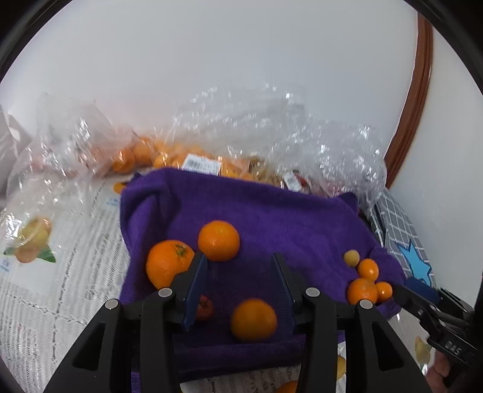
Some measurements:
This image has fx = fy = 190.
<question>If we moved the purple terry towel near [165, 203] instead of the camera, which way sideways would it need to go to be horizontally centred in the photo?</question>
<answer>right</answer>
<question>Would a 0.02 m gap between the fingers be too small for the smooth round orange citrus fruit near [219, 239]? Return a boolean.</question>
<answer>true</answer>
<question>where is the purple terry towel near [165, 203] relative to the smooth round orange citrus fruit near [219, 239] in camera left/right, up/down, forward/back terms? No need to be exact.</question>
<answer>left: 0.06 m, up: 0.03 m, forward: 0.02 m</answer>
